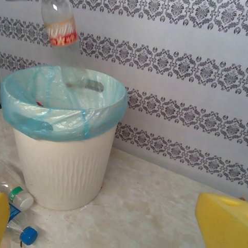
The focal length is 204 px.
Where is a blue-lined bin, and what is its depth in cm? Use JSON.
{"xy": [66, 155], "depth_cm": 39.9}
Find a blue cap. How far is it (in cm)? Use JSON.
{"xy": [28, 236], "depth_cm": 41.1}
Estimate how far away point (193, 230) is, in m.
0.51
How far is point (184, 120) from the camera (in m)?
0.62
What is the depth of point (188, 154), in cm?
65.9
